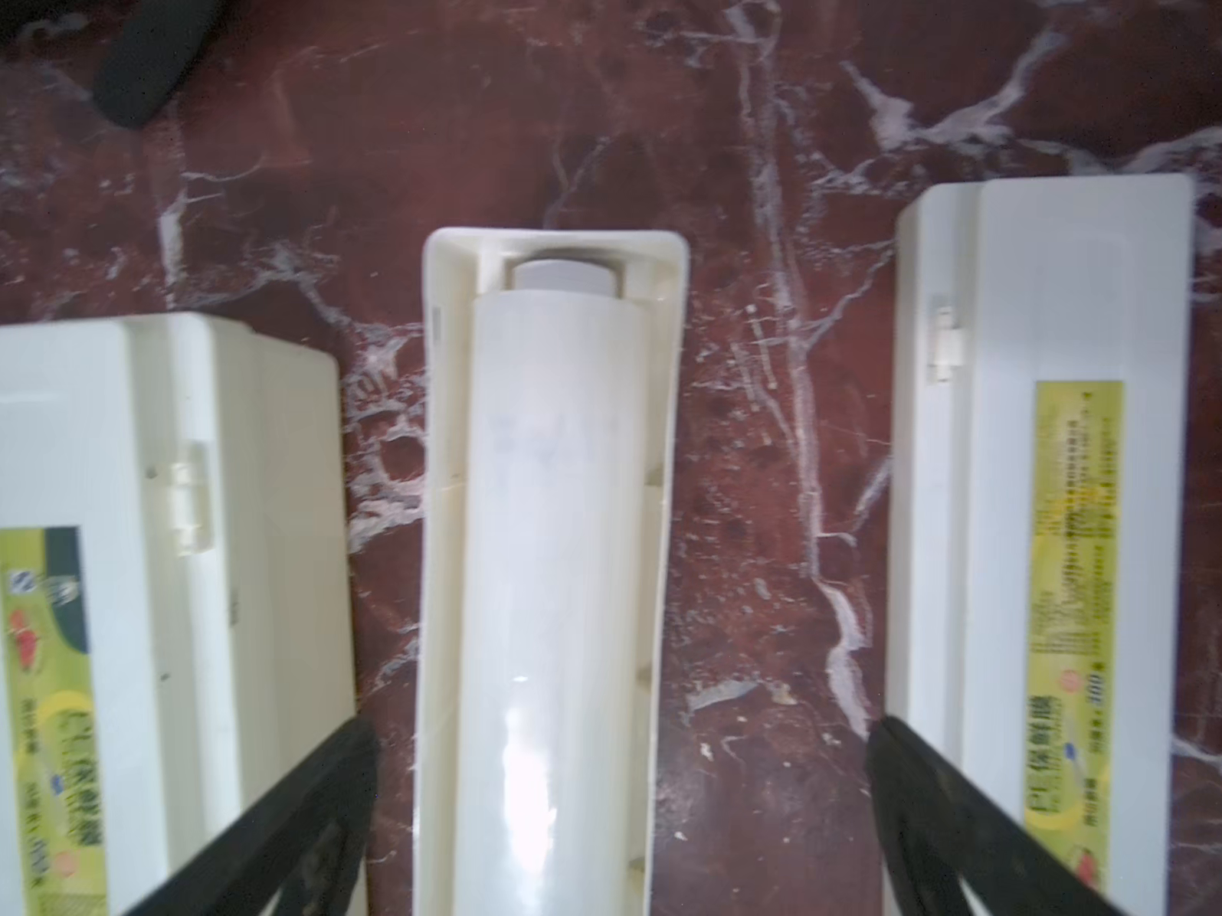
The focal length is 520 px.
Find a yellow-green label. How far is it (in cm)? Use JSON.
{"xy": [1079, 410], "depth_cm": 19.4}
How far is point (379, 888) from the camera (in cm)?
25.7
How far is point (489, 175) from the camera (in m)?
0.242
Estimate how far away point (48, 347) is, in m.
0.163
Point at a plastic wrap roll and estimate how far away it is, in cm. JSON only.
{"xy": [558, 407], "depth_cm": 16.9}
